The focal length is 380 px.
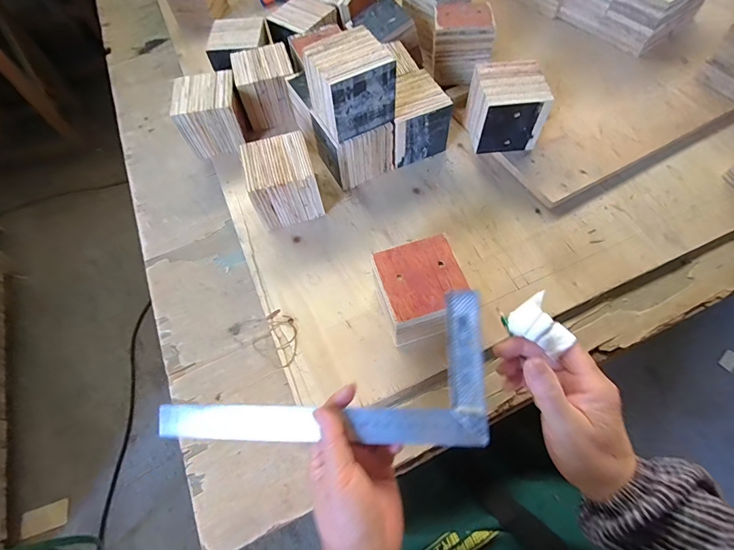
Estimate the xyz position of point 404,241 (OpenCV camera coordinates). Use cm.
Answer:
(5.4, -4.8, 54.5)

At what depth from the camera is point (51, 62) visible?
1729mm

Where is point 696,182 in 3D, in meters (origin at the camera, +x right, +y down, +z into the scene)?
(0.506, -0.142, 0.584)

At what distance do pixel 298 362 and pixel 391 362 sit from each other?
116 mm

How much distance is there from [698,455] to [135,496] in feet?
4.831

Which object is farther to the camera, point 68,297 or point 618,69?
point 68,297

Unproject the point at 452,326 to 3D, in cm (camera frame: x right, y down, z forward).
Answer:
(7.1, 4.3, 31.5)

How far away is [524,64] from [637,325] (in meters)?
0.396

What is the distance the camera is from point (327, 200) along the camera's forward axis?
58.8 centimetres

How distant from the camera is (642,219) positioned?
1.810 feet

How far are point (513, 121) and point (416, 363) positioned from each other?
365 mm

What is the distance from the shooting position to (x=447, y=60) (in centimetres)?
62.6

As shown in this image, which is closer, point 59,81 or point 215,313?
point 215,313

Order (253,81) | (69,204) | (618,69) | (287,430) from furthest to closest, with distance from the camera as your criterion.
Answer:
(69,204)
(618,69)
(253,81)
(287,430)

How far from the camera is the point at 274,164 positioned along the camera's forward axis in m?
0.513

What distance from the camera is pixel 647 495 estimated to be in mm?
271

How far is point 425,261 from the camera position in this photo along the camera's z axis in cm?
42.7

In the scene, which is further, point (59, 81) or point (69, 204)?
point (59, 81)

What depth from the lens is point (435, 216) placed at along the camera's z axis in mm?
562

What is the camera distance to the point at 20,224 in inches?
56.99

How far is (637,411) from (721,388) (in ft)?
0.938

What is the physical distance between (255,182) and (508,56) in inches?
23.84

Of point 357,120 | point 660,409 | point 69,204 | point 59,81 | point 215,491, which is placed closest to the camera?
point 215,491
